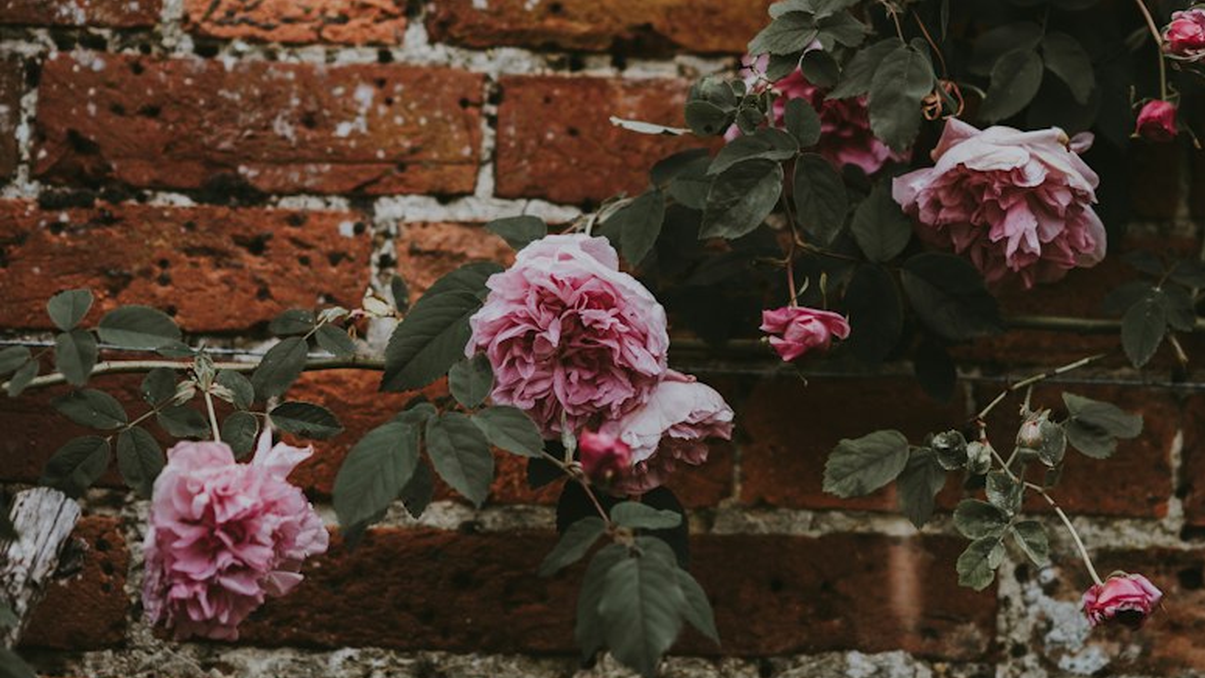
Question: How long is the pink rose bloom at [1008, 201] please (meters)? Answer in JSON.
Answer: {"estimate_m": 0.10}

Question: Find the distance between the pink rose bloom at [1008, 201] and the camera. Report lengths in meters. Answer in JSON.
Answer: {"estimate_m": 1.22}

